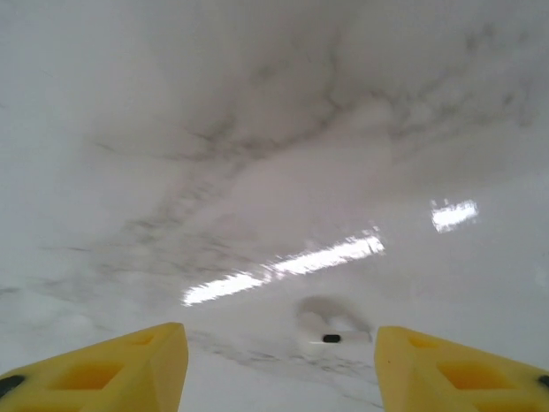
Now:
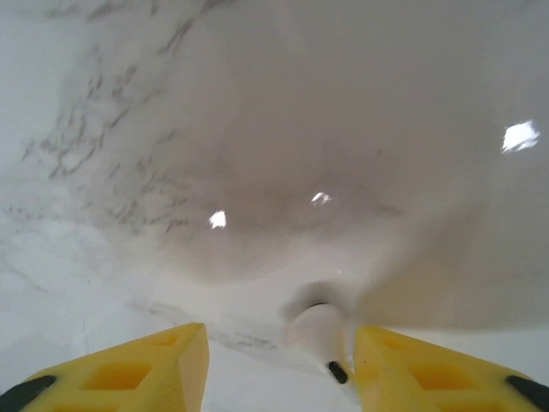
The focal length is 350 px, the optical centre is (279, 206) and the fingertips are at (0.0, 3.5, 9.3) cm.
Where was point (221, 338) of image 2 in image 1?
[236, 356]
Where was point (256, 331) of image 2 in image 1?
[263, 347]
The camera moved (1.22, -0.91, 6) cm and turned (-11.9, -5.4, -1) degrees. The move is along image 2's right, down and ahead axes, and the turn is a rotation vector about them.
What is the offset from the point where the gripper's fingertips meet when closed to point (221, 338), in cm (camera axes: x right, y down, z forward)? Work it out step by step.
Match in image 1: (236, 356)
Lens distortion: small
Without the rotation = (236, 356) rotated by (11.9, 5.4, 1) degrees = (269, 275)
Parallax in y = 275 - 338 = -63 px
Pixels from centre = 275 - 206 = 69 px
Depth = (focal length * move down - pixels from centre * move ahead) / parallax = (350 * (-0.91) - 69 * 6) / (-63) = (-318.5 - 414) / (-63) = -732.5 / (-63) = 11.6 cm
Right of the camera = (x - centre x) * depth / focal length = (221 - 279) * 11.6 / 350 = -1.9 cm
Down from the camera = (y - centre y) * depth / focal length = (338 - 206) * 11.6 / 350 = 4.4 cm
From the fingertips = (right, down, depth) - fingertips = (-1.9, 4.4, 11.6) - (0.0, 3.5, 9.3) = (-1.9, 0.9, 2.3) cm
Between the fingers? no
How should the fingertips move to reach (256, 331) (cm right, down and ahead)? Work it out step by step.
Match in image 1: (263, 347)
Lens distortion: small
Without the rotation = (263, 347) rotated by (11.9, 5.4, 1) degrees = (294, 268)
Parallax in y = 268 - 331 = -63 px
Pixels from centre = 268 - 206 = 62 px
Depth = (focal length * move down - pixels from centre * move ahead) / parallax = (350 * (-0.91) - 62 * 6) / (-63) = (-318.5 - 372) / (-63) = -690.5 / (-63) = 11.0 cm
Right of the camera = (x - centre x) * depth / focal length = (256 - 279) * 11.0 / 350 = -0.7 cm
Down from the camera = (y - centre y) * depth / focal length = (331 - 206) * 11.0 / 350 = 3.9 cm
From the fingertips = (right, down, depth) - fingertips = (-0.7, 3.9, 11.0) - (0.0, 3.5, 9.3) = (-0.7, 0.4, 1.7) cm
Between the fingers? maybe
